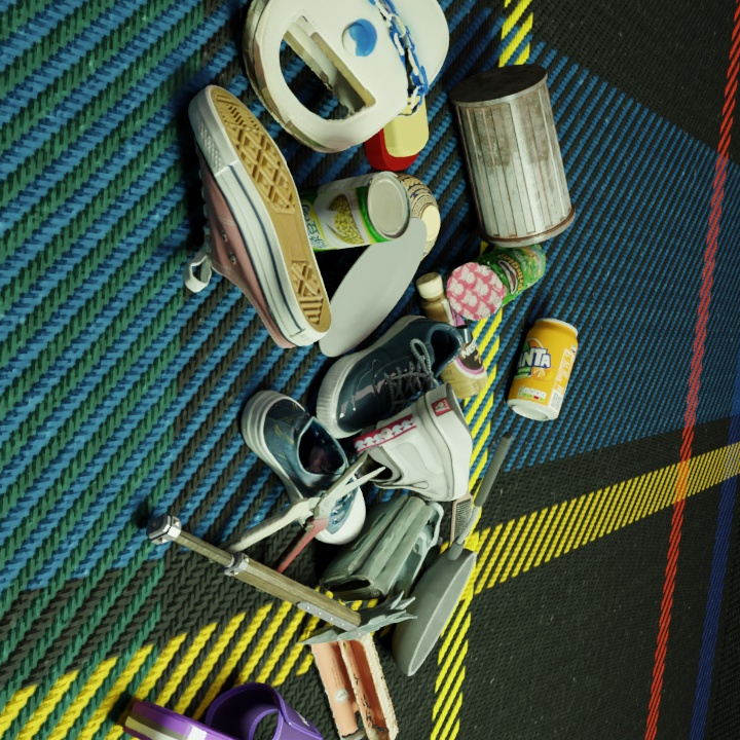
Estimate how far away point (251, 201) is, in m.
0.797
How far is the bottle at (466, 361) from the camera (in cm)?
119.7
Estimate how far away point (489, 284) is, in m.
1.196
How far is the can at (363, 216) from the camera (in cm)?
93.0
